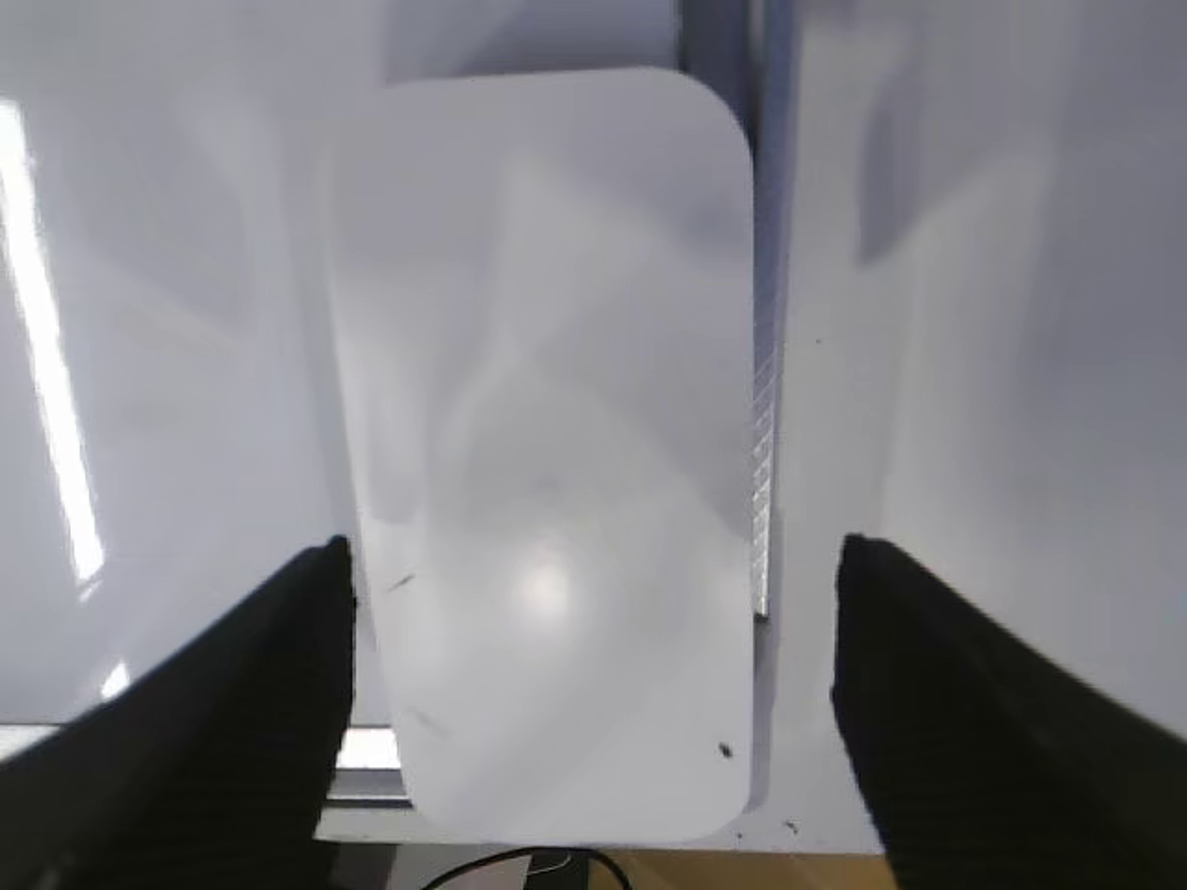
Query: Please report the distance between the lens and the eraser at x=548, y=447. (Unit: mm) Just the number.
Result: 134
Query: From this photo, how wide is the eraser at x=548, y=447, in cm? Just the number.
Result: 5.9
